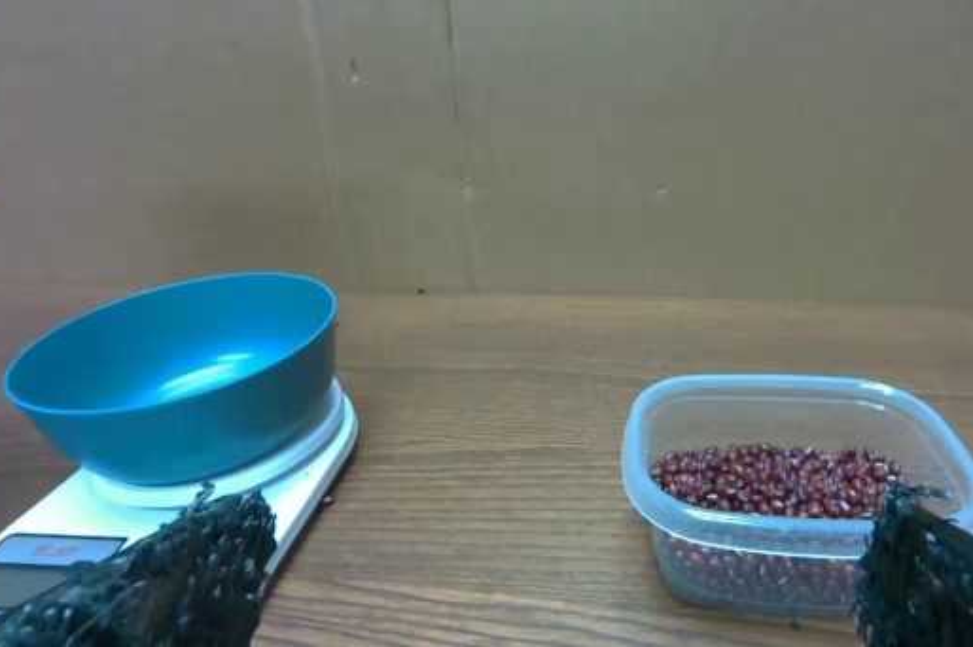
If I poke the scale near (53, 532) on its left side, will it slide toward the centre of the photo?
yes
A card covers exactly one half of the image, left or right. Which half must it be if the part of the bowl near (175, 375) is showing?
right
